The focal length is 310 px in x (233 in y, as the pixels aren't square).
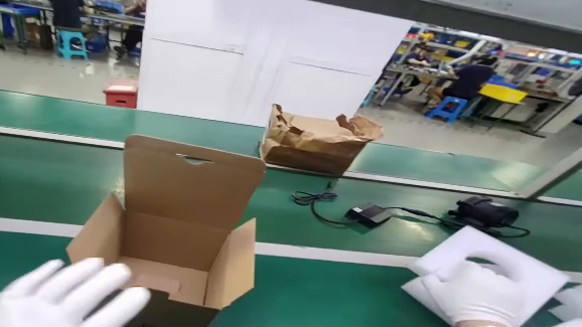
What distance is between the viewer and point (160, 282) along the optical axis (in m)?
0.420

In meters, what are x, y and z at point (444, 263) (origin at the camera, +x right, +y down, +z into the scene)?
(0.239, 0.217, 0.575)

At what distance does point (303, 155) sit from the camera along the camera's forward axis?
1004 mm

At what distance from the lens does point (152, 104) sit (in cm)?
187.2

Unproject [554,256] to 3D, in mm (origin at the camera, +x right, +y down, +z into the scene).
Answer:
(1034, 519, 1583)

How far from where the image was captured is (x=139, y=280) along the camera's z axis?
0.407 m

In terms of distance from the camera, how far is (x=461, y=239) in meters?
0.612

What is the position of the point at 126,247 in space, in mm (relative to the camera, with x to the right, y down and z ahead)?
(-257, 176, 438)

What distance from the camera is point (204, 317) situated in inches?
13.90

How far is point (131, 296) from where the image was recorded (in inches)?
8.21

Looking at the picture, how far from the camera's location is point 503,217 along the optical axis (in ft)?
3.301

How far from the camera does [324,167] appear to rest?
1040 mm
